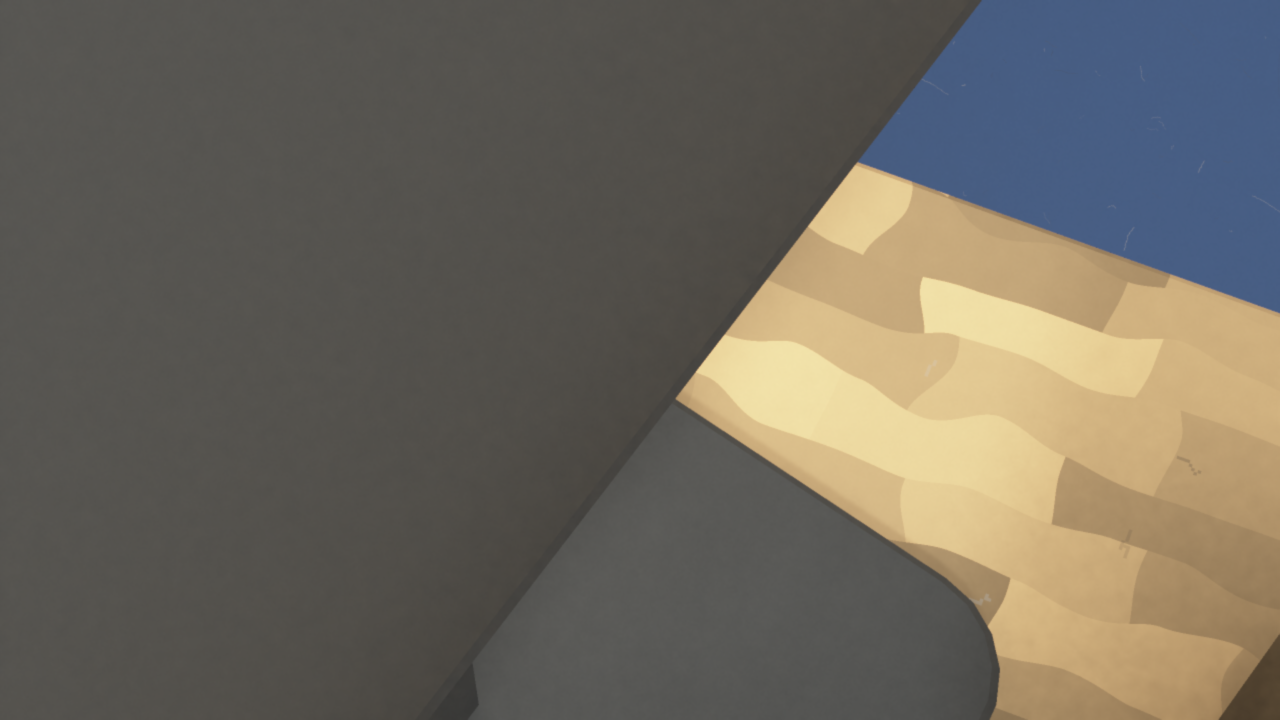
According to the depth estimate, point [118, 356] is 29.8 cm from the camera.
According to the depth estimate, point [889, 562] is 61.2 cm from the camera.
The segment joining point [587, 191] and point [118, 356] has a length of 12.7 cm.
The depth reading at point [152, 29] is 26.2 cm.
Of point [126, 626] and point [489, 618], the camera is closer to point [126, 626].
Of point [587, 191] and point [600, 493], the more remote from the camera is point [600, 493].
